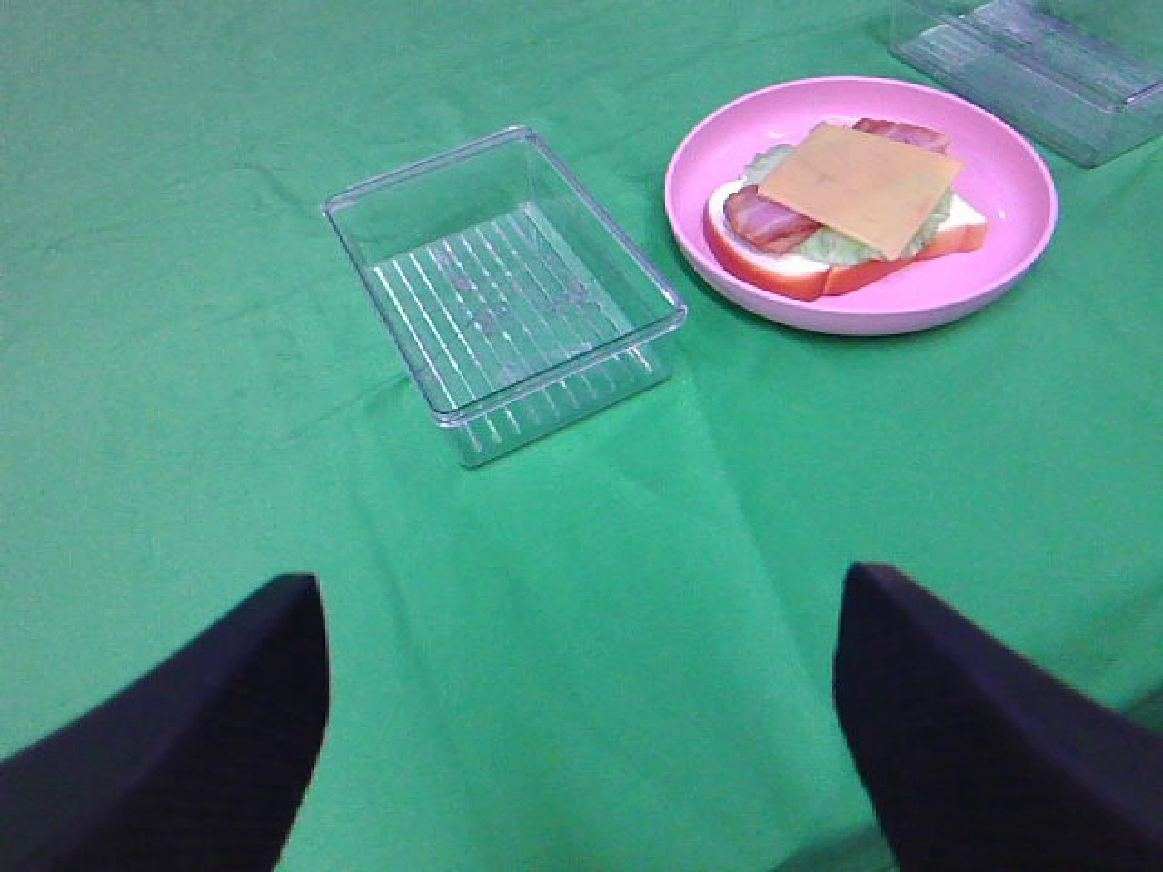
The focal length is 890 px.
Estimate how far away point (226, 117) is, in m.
0.668
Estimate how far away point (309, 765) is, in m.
0.114
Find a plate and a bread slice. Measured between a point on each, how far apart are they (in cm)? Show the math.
Plate: pixel (1003, 180), depth ≈ 51.8 cm
Bread slice: pixel (796, 277), depth ≈ 47.7 cm
Difference across the image ≈ 14.1 cm
Depth difference = 51.8 - 47.7 = 4.1 cm
Total distance = √(difference across the image² + depth difference²) = √(14.1² + 4.1²) = 14.7 cm
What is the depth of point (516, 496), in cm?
42.9
